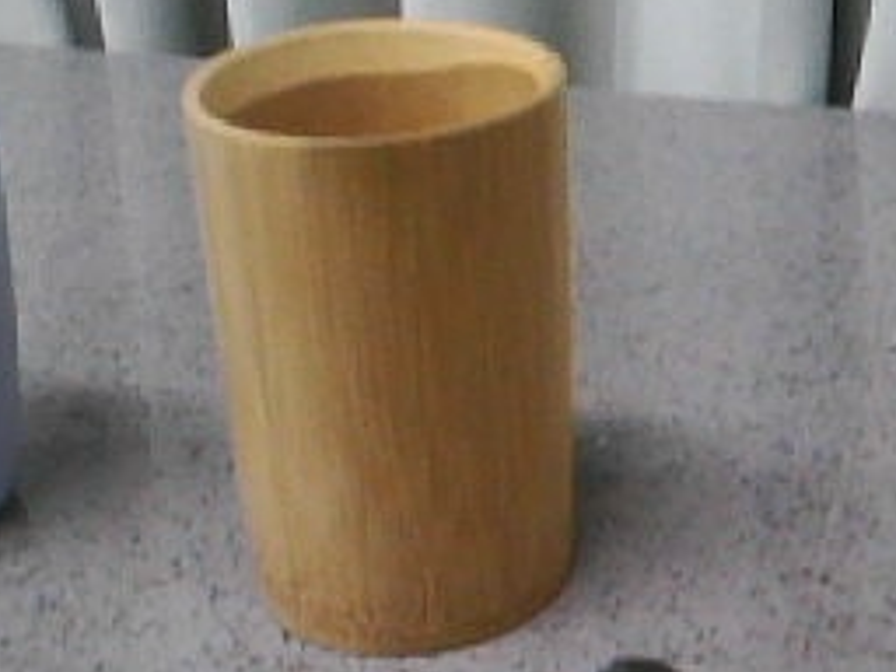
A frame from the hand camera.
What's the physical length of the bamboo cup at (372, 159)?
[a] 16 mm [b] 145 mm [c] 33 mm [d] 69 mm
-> b
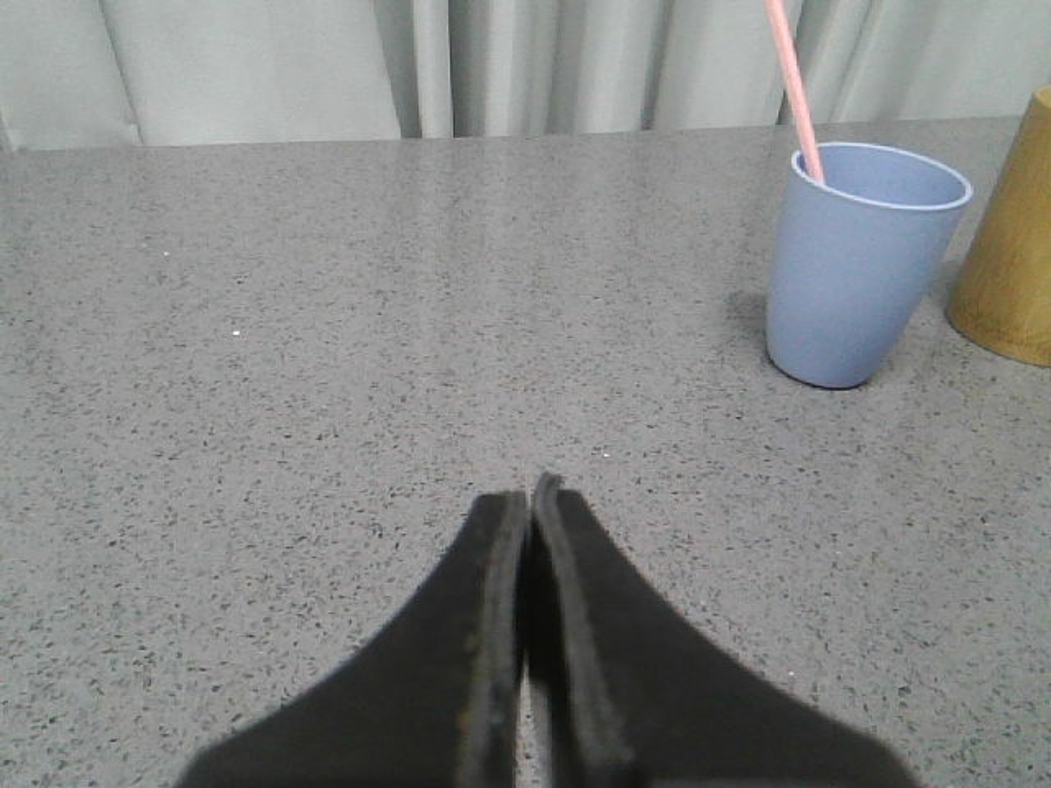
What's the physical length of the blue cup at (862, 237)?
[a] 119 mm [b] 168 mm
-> a
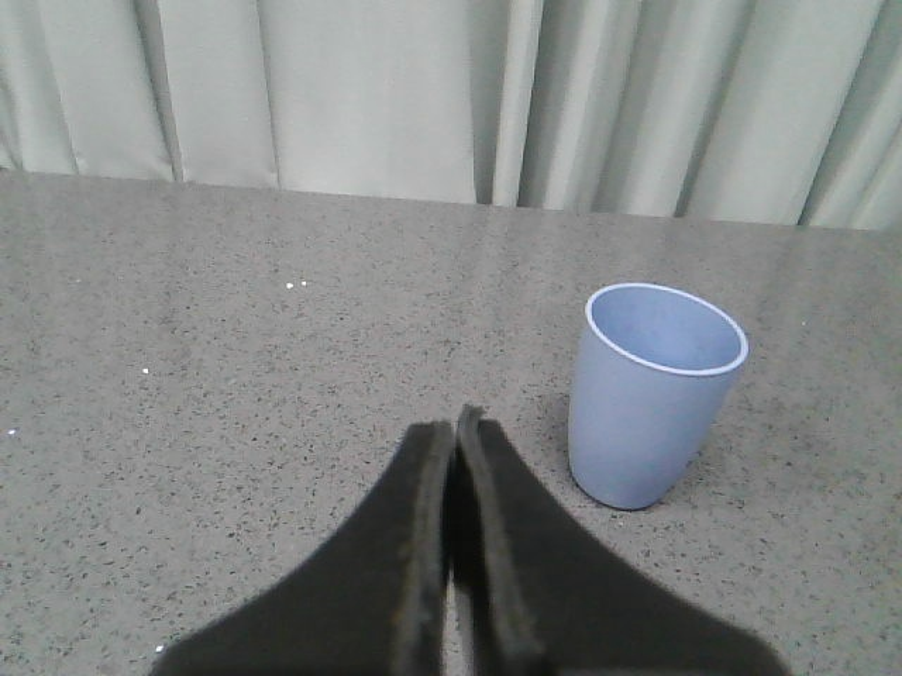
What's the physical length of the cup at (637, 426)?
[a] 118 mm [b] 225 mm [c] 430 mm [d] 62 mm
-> a
